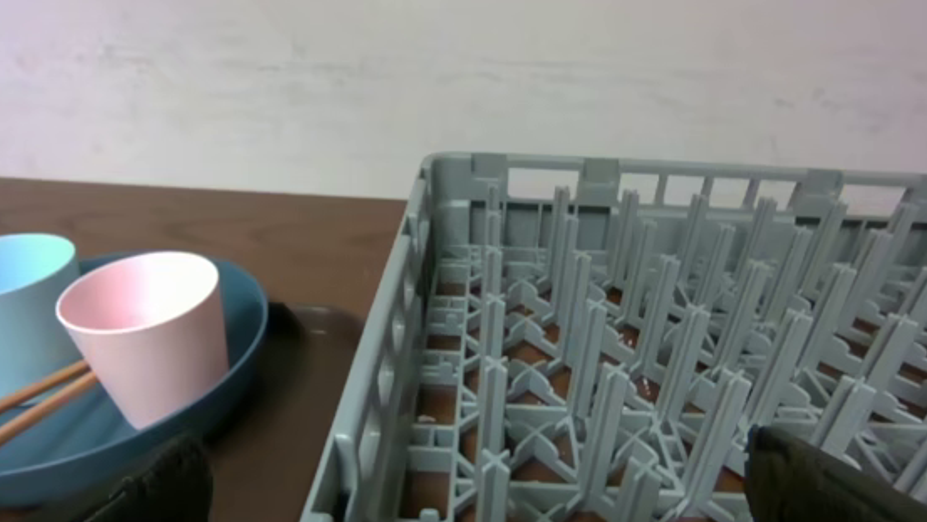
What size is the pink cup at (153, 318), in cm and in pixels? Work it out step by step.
Real size ≈ 8.9 cm
Edges: (116, 262), (204, 393)
Apparent size = √((204 - 116)² + (393 - 262)²) = 158 px
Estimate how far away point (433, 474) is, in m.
0.294
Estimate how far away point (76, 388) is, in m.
0.297
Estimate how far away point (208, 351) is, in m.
0.289
